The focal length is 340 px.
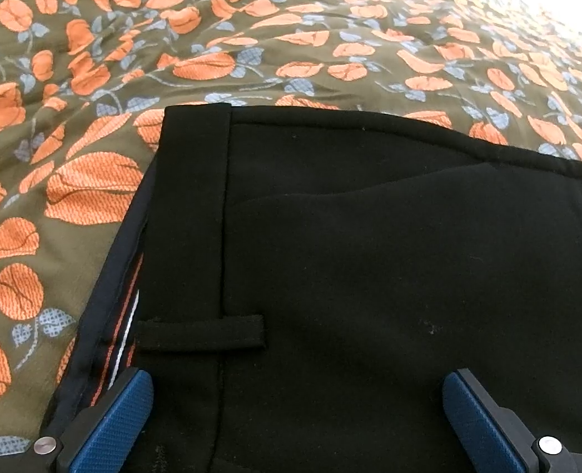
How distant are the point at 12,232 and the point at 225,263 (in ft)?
0.38

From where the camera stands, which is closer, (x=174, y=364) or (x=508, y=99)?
(x=174, y=364)

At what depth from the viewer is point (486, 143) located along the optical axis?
0.540 feet

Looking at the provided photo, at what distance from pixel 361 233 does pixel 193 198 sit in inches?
2.56

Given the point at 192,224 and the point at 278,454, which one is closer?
the point at 278,454

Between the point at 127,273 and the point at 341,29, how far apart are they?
0.964 feet

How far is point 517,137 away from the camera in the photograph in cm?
17.9

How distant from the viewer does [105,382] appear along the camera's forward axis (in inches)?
3.54

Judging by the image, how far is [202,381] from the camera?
9.2cm

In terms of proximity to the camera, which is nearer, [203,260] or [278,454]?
[278,454]

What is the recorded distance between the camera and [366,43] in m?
0.26

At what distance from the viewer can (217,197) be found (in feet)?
0.42

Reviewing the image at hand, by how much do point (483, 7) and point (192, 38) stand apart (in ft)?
2.04

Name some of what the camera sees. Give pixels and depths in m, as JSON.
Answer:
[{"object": "black pants", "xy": [385, 268], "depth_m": 0.112}]

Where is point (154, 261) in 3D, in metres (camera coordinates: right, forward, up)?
(-0.048, 0.114, -0.008)

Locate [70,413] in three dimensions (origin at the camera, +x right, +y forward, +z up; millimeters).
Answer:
(-69, 79, -52)

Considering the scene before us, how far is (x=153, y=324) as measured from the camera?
0.10 meters

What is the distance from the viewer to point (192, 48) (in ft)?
0.92
